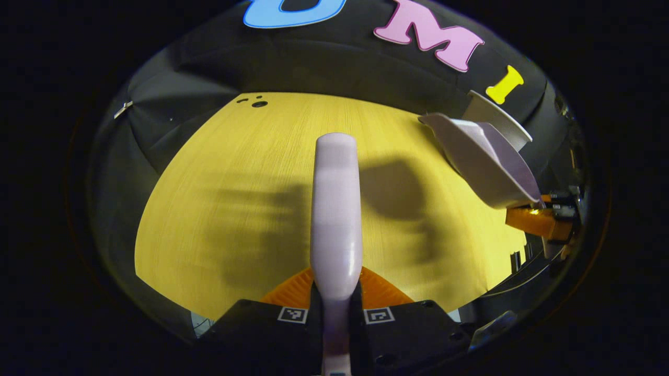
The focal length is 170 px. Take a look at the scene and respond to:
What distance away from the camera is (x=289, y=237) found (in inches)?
8.40

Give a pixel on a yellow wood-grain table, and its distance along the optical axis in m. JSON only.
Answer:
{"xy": [235, 209], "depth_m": 0.222}

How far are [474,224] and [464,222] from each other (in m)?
0.04

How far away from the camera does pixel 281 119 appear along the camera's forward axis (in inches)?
14.68

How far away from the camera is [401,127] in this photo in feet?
1.47

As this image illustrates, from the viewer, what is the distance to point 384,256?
221 millimetres

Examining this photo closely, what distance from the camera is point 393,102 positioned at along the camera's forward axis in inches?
19.99

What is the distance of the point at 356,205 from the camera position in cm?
12.5

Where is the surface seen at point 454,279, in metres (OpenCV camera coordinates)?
(0.217, 0.179, 0.201)

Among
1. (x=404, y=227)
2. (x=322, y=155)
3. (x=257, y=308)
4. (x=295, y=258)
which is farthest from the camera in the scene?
(x=404, y=227)

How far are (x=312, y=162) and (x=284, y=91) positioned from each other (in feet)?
1.38

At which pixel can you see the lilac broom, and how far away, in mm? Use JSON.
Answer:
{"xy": [335, 209], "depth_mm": 121}

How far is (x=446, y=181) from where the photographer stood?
341 mm

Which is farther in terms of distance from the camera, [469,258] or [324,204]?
[469,258]

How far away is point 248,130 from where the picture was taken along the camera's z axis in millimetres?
333

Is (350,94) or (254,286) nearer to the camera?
(254,286)

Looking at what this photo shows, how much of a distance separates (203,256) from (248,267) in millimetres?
78

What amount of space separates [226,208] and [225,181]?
61mm

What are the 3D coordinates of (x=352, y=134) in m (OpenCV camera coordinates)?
(0.044, -0.155, 0.374)
